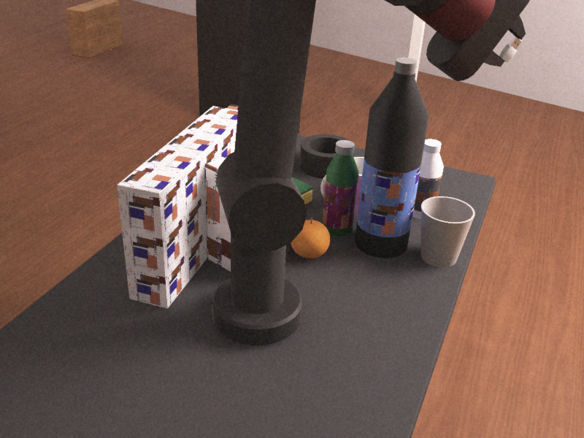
measured depth of the bottle located at (341, 190):
103.8 cm.
estimated depth of the cup located at (442, 233):
97.8 cm.
the box located at (171, 209) distance from viewpoint:
85.0 cm.
depth at the plug located at (510, 49):
76.9 cm.
the spot at pixel (209, 39) camera range:
285.2 cm.
